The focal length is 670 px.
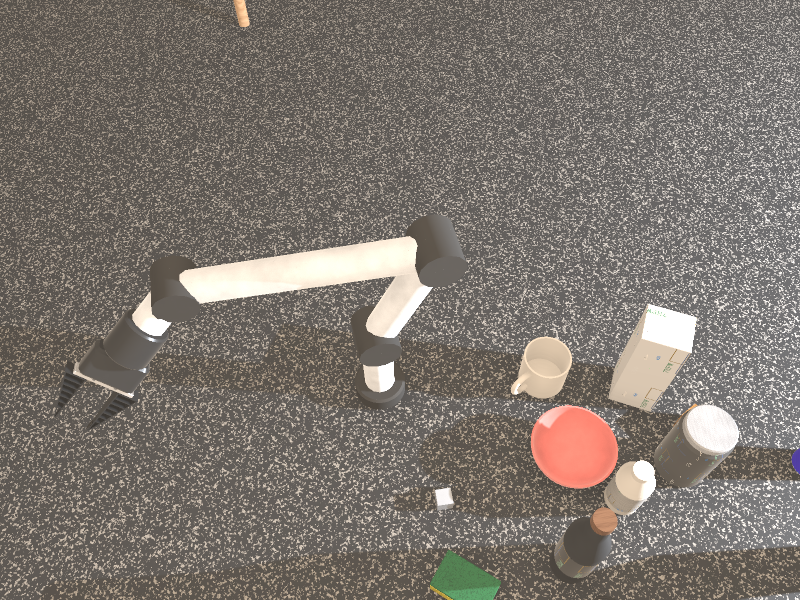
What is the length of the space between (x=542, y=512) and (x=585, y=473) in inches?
3.84

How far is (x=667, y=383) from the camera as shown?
1072 millimetres

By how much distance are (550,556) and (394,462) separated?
28.3 cm

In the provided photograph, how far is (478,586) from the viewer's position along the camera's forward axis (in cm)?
98.0

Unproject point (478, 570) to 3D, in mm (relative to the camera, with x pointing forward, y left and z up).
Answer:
(992, -116, -399)

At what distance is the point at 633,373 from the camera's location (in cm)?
108.4

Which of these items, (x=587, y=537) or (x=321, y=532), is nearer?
(x=587, y=537)

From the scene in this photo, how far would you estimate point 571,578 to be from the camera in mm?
981

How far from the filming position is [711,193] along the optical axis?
143.7 cm

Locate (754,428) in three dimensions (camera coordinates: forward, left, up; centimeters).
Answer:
(114.0, -60.1, -21.8)

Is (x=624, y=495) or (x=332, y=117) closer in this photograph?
(x=624, y=495)

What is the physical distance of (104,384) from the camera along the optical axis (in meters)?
1.010

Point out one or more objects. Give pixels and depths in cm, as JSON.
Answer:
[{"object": "cube", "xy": [443, 499], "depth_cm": 105.6}, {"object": "bottle", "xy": [630, 487], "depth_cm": 98.8}]

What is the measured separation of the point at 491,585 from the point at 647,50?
1372mm

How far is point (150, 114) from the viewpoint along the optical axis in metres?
1.608

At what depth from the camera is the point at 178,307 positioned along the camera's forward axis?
952mm

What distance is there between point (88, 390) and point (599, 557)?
895 millimetres

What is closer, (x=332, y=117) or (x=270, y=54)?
(x=332, y=117)
